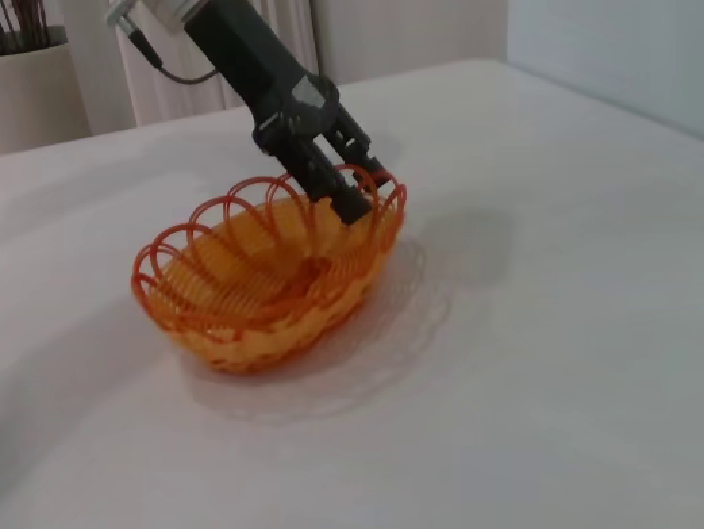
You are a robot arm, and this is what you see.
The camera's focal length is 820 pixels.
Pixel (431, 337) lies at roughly 40.3 centimetres from the camera.
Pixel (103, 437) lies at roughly 36.4 centimetres from the camera.
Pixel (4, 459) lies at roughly 35.8 centimetres from the camera.
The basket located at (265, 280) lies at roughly 45.7 centimetres from the camera.
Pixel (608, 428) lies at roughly 33.4 centimetres from the camera.
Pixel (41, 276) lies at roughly 50.3 centimetres from the camera.
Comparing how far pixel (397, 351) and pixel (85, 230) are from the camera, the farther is pixel (85, 230).
